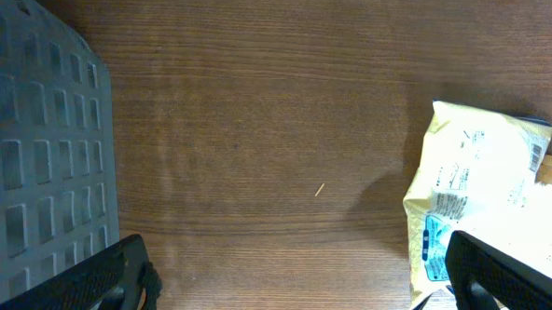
### Can you tell me the distance from the gripper's fingers to the grey basket @ (x=59, y=207) (centimetres)? Format: JSON
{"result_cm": 21.3}

